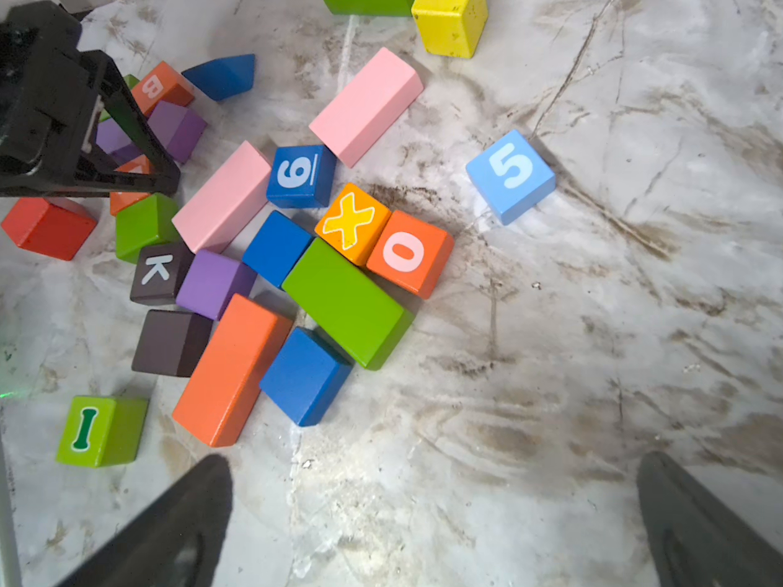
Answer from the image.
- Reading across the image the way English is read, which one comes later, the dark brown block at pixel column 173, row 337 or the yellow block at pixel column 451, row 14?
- The yellow block
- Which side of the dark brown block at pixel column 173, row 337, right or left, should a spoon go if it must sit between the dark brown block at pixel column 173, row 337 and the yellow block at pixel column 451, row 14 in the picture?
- Right
